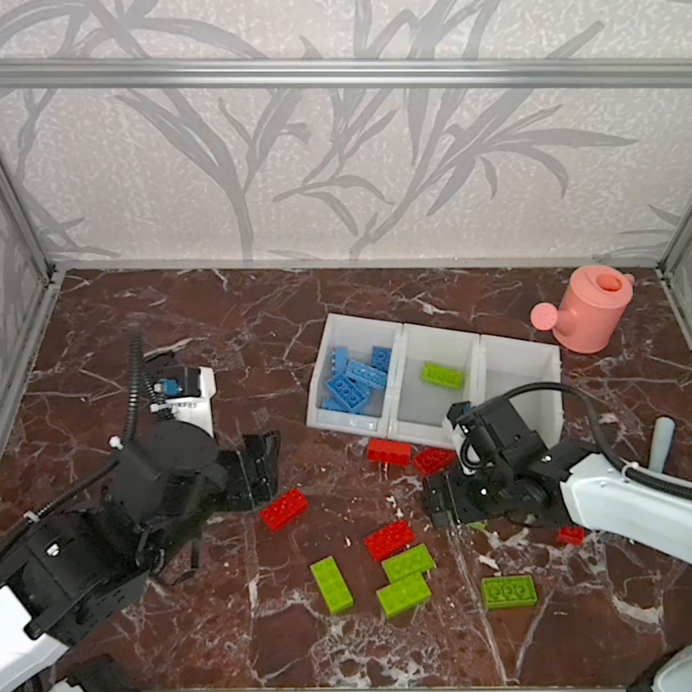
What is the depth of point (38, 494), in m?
0.944
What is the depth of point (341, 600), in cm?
83.4
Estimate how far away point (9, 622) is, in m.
0.454
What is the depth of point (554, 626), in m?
0.834
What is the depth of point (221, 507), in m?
0.609
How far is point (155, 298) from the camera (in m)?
1.189
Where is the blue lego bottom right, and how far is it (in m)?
(349, 392), 0.995 m
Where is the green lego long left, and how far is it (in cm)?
(328, 575), 85.7 cm
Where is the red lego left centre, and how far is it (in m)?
(280, 514), 0.905 m
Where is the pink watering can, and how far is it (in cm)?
(588, 319), 104.6 cm
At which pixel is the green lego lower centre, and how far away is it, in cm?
(406, 592), 83.9 cm
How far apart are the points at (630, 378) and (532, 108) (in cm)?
46.2
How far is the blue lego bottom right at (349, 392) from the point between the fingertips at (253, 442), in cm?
30.1
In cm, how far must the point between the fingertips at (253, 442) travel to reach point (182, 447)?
20.6
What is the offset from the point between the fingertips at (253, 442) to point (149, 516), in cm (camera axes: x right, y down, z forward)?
-5.4, 1.7, -21.4
